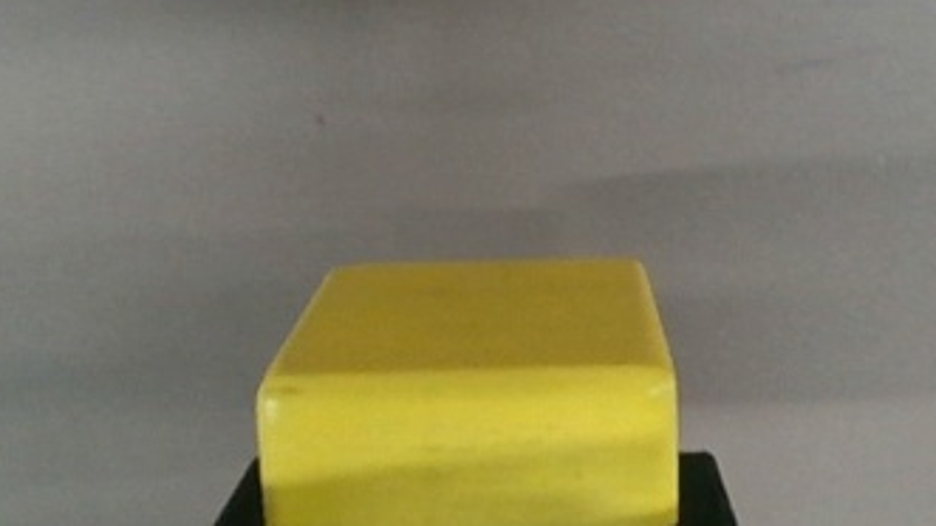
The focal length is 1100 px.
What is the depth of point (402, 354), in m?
0.133
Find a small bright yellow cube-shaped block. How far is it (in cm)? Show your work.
Position in the image: (470, 442)
Opposite edges: (266, 510), (676, 497)
Span in the image = sqrt((676 - 266)**2 + (510 - 497)**2) = 410 px
True span ~ 4.8 cm
Distance from the camera = focal length * true span / span in the image = 1100 * 4.8 / 410 = 12.9 cm
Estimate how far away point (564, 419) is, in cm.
12.5
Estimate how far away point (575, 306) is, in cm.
14.8
